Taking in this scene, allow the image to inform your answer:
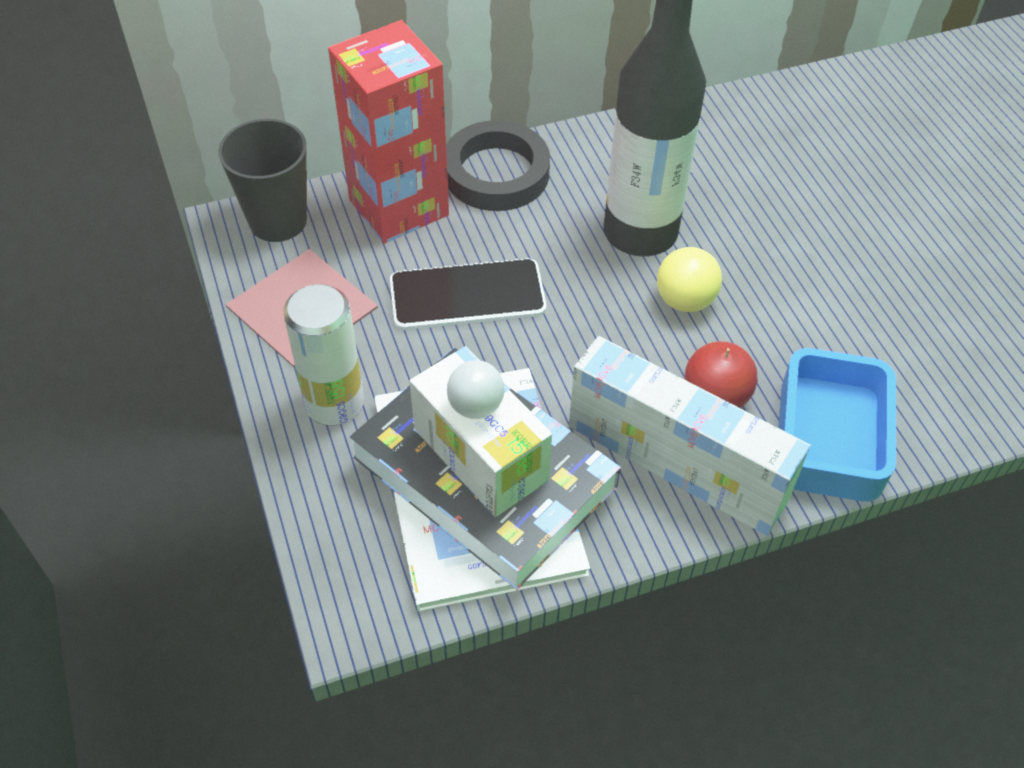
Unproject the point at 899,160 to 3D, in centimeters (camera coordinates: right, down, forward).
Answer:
(41.1, -23.7, 122.7)

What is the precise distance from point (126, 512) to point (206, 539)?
0.433 ft

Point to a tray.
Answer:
(841, 422)

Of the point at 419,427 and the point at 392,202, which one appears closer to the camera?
the point at 419,427

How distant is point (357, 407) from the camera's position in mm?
1012

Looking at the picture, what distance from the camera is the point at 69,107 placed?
7.327 feet

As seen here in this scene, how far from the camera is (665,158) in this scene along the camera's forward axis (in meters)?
1.04

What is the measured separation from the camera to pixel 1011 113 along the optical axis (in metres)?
1.27

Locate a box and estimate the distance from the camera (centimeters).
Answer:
[392, 129], 104.0 centimeters

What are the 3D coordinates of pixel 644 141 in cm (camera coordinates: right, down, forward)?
(11.7, -21.5, 102.4)

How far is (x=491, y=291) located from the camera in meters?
1.10

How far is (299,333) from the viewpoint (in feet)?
2.99

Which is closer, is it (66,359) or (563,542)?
(563,542)

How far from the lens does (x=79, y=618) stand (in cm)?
160.5

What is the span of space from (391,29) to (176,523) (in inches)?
36.20

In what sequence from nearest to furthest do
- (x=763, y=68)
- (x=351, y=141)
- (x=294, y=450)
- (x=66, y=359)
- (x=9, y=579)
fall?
1. (x=294, y=450)
2. (x=351, y=141)
3. (x=9, y=579)
4. (x=763, y=68)
5. (x=66, y=359)

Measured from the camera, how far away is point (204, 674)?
1.56m

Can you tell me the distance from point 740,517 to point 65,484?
3.792ft

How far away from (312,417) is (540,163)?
0.37 meters
